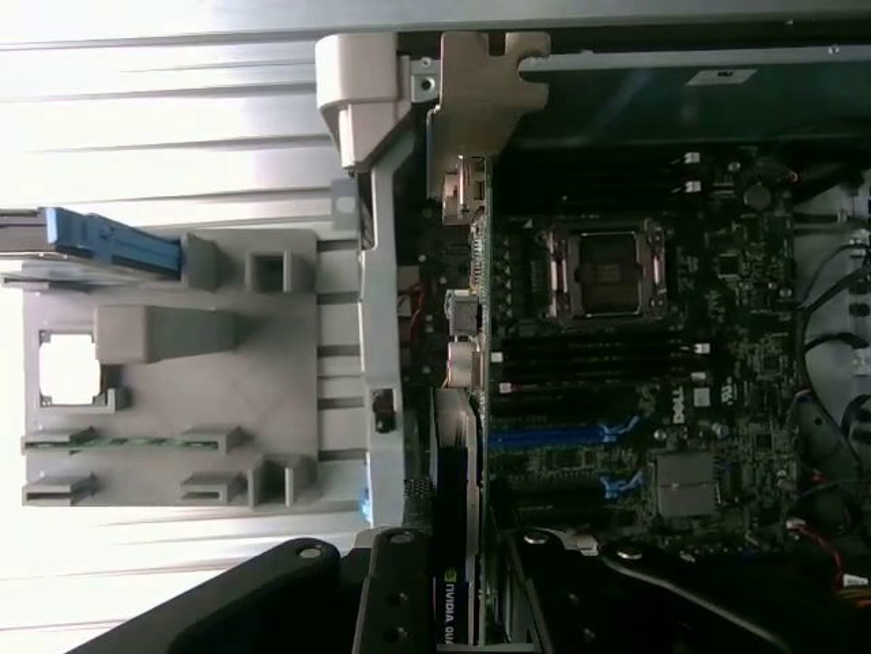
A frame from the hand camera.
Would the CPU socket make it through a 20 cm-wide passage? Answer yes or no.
Yes.

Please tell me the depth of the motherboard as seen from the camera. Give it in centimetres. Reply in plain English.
Maybe 39.3 cm.

